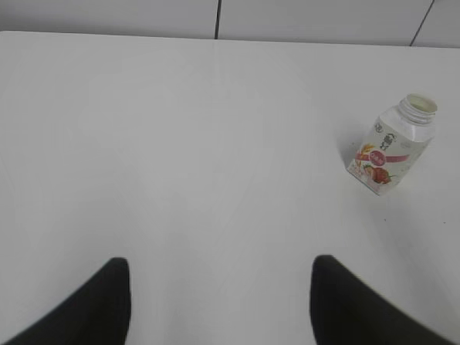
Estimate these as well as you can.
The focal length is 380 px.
Distance from the claw tips to the bottle is estimated at 342 mm.
